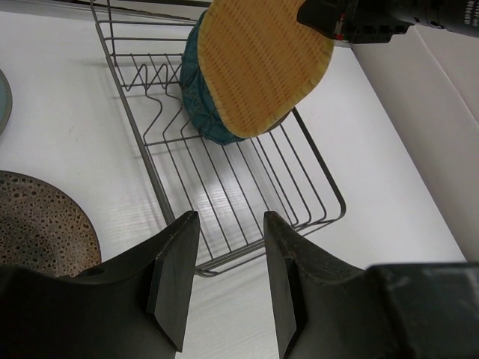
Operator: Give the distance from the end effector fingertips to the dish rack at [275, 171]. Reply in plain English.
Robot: The fingertips are 0.396 m from the dish rack at [275, 171].
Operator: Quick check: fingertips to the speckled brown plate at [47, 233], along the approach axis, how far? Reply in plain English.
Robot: 0.090 m from the fingertips.
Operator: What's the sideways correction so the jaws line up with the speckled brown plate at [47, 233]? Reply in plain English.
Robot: Looks like 0.224 m to the left.
